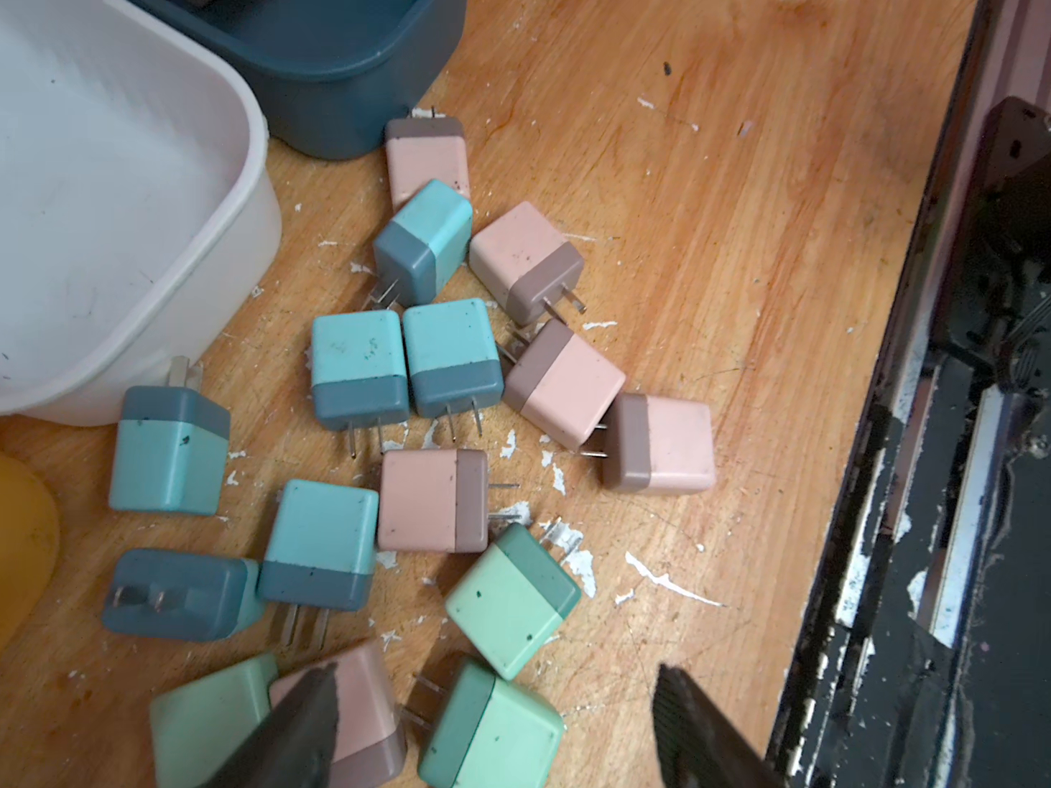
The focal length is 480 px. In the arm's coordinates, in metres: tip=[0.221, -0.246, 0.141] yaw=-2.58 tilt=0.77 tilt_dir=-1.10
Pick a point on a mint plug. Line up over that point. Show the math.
Mint plug: pixel (491, 740)
Where the gripper would land: (466, 632)
Offset right in the image: about 0.009 m
Offset up in the image: about -0.035 m
Image right, in the arm's axes = (cos(yaw), sin(yaw)) = (cos(-2.58), sin(-2.58)) = (-0.846, -0.533)
Image up, in the arm's axes = (-sin(yaw), cos(yaw)) = (0.533, -0.846)
Move = offset right * image right + offset up * image up = 0.009 * (-0.846, -0.533) + (-0.035) * (0.533, -0.846) = (-0.026, 0.025) m
Target = tip + move = (0.221, -0.246) + (-0.026, 0.025) = (0.195, -0.221) m
Distance to move = sqrt((-0.026)^2 + 0.025^2) = 0.036 m
Lined up before moving (within 0.02 m)? 0.036 >= 0.02, so no
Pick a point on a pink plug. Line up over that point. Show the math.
Pink plug: pixel (367, 710)
Where the gripper would land: (466, 632)
Offset right in the image: about -0.038 m
Offset up in the image: about -0.025 m
Image right, in the arm's axes = (cos(yaw), sin(yaw)) = (cos(-2.58), sin(-2.58)) = (-0.846, -0.533)
Image up, in the arm's axes = (-sin(yaw), cos(yaw)) = (0.533, -0.846)
Move = offset right * image right + offset up * image up = -0.038 * (-0.846, -0.533) + (-0.025) * (0.533, -0.846) = (0.019, 0.041) m
Target = tip + move = (0.221, -0.246) + (0.019, 0.041) = (0.240, -0.205) m
Distance to move = sqrt(0.019^2 + 0.041^2) = 0.045 m
Lined up before moving (within 0.02 m)? 0.045 >= 0.02, so no
